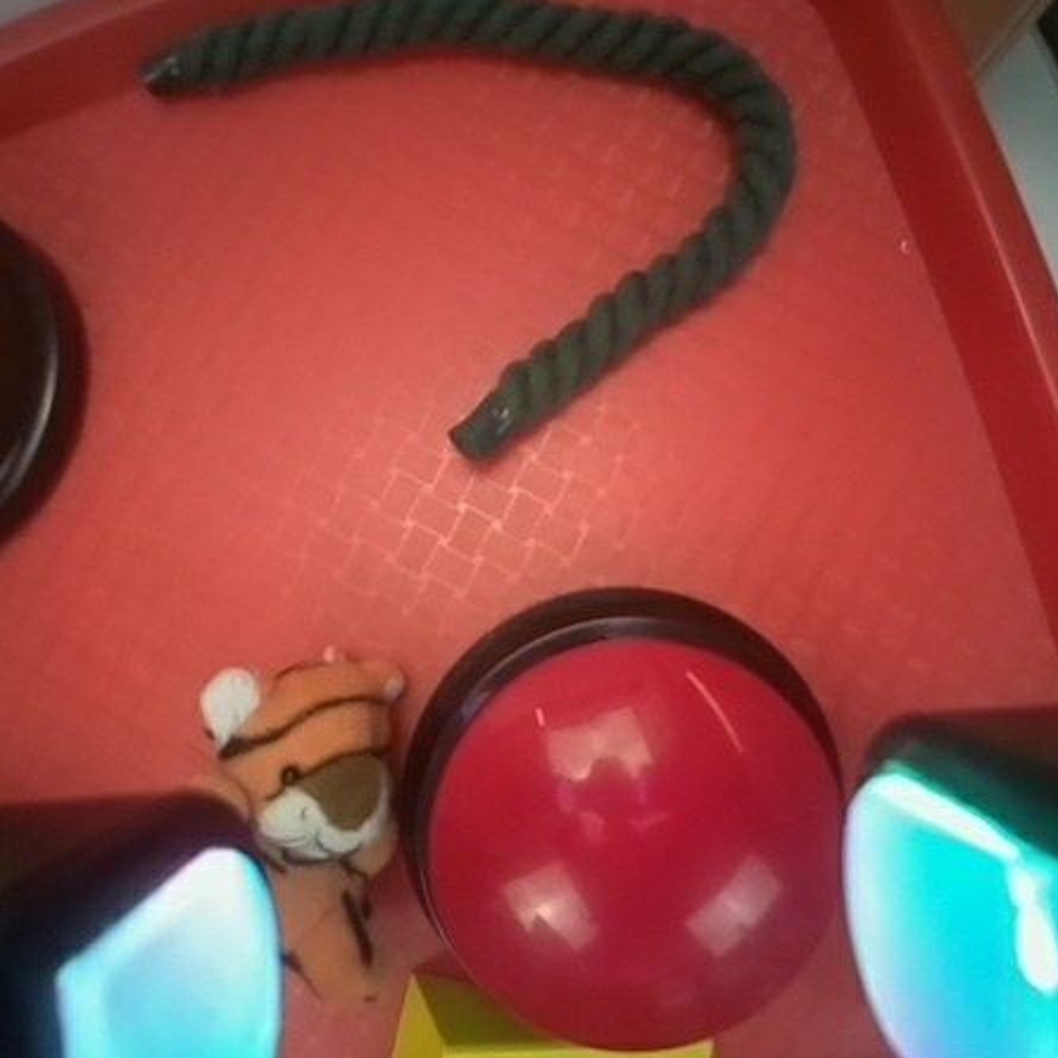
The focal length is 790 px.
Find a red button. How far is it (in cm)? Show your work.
Position in the image: (628, 838)
Endpoints: (621, 588), (621, 1049)
Size in the image = 1049 - 588 = 461 px
Real size ≈ 7.9 cm
Depth = focal length * real size / size in the image = 790 * 7.9 / 461 = 13.5 cm
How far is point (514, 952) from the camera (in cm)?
12.6
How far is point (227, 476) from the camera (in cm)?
16.5
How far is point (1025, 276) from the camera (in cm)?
15.6
